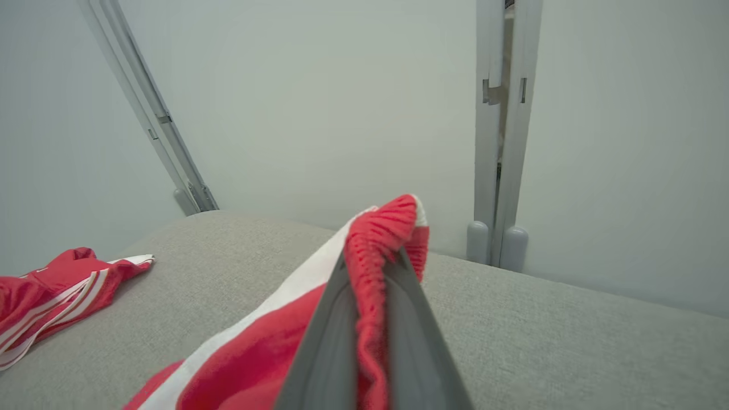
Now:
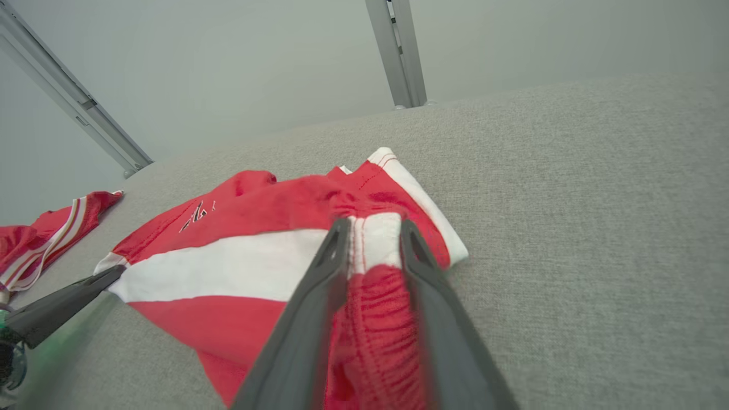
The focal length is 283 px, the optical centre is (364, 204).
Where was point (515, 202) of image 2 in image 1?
out of view
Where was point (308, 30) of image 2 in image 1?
[402, 123]
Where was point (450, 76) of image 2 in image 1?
[554, 216]
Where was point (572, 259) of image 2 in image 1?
out of view
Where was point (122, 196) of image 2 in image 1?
[149, 267]
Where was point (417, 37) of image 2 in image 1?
[527, 166]
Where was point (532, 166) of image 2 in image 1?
out of view
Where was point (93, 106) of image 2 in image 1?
[168, 122]
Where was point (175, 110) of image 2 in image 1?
[241, 150]
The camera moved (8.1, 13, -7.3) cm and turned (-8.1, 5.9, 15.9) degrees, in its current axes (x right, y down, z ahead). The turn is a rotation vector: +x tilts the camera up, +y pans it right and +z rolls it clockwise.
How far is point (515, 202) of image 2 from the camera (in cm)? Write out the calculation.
In image 1: out of view, so can't triangulate
Depth ≈ 17.8 cm
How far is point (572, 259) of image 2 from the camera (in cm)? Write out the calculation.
In image 1: out of view, so can't triangulate
Depth ≈ 14.2 cm
